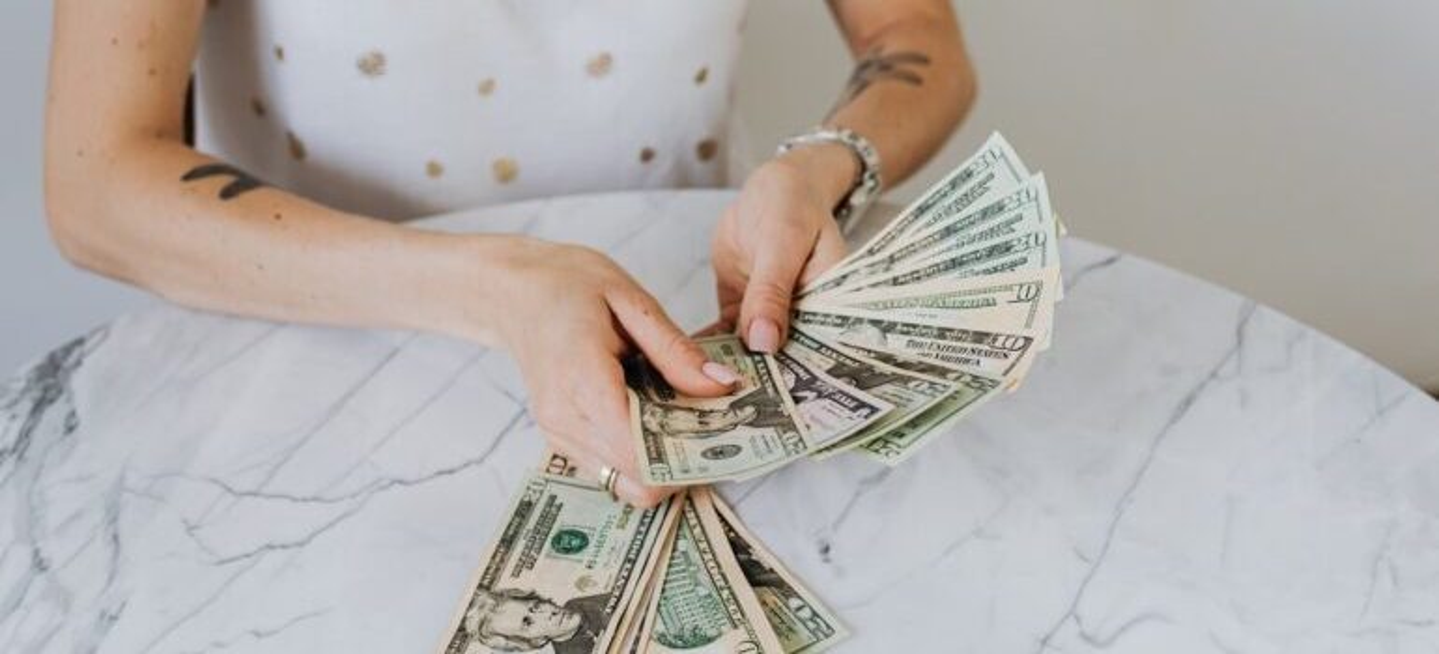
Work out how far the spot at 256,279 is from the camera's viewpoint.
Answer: Close to 116.0 centimeters.
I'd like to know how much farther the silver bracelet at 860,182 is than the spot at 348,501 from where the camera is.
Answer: 20.6 centimeters.
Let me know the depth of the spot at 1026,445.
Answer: It's roughly 110.1 centimeters from the lens.
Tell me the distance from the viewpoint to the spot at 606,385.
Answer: It's 103.6 centimeters away.
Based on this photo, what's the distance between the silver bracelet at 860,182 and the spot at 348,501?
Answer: roughly 36.1 centimeters
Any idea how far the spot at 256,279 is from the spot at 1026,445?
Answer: Just about 39.5 centimeters.
